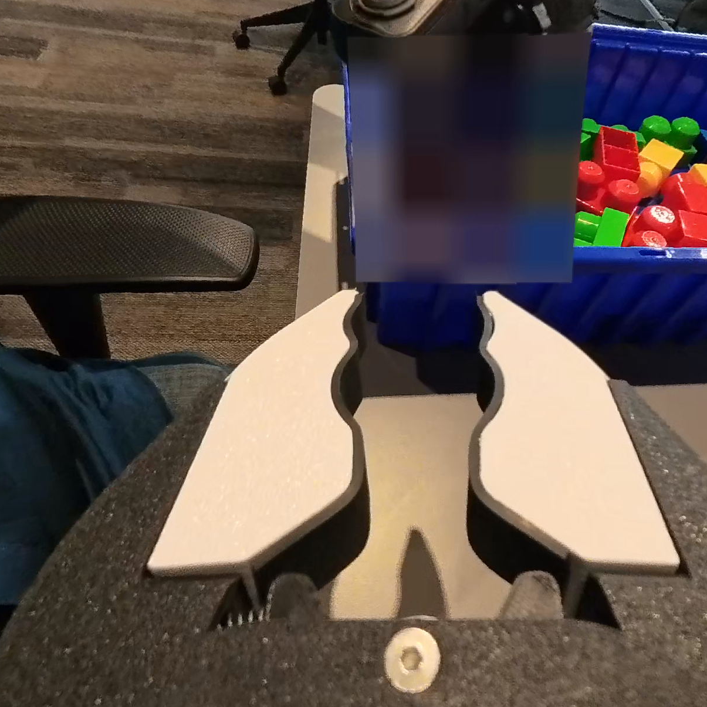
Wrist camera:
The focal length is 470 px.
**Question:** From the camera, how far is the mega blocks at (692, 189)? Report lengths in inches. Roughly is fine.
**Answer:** 13 in or so.

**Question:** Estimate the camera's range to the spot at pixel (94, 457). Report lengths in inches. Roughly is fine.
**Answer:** The spot at pixel (94, 457) sits about 15 in away.

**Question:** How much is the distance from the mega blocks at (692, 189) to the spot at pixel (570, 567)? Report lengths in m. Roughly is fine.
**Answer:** Best guess: 0.41 m.

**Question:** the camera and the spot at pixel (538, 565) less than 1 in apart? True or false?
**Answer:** False.

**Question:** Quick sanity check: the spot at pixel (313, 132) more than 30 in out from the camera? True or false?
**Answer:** False.

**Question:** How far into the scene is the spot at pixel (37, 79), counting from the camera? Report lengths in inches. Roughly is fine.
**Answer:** I'd estimate 73 in.

